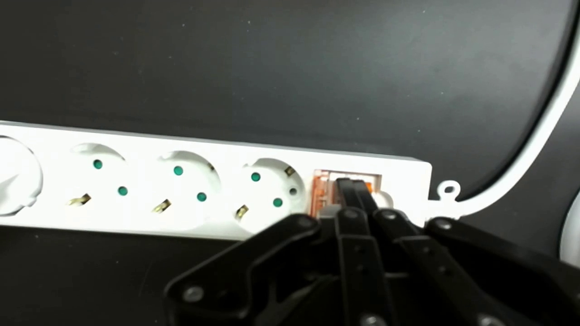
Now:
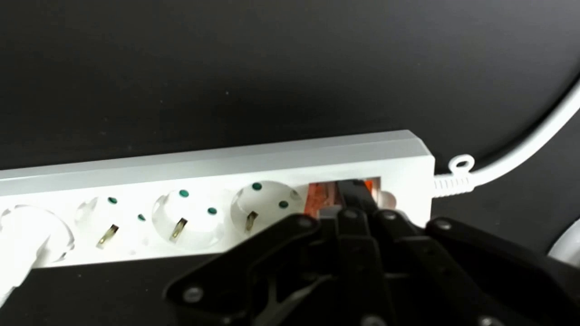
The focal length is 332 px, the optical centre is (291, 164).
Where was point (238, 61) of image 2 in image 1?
out of view
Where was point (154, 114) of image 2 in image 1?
[174, 37]
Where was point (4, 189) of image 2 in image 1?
out of view
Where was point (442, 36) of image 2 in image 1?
out of view
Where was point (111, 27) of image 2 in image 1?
out of view
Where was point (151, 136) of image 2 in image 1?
[165, 60]
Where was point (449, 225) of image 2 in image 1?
on the gripper
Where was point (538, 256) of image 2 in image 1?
on the gripper
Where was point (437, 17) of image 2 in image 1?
out of view
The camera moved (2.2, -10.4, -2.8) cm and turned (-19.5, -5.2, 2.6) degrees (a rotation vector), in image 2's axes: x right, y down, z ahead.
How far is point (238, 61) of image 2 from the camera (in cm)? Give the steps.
In image 1: out of view, so can't triangulate
Depth ≈ 17.8 cm
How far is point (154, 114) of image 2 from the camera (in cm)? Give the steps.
In image 1: (174, 37)
Lens distortion: small
With the camera's turn undone = (174, 37) rotated by (19.5, 5.2, -2.6) degrees = (176, -105)
Parallax in y = -105 − 114 = -219 px
Pixels from centre = -105 − 164 = -269 px
Depth = (focal length × move down − pixels from centre × move ahead) / parallax = (332 × (-10.4) − (-269) × (-2.8)) / (-219) = (-3452.8 − 753.2) / (-219) = -4206 / (-219) = 19.2 cm
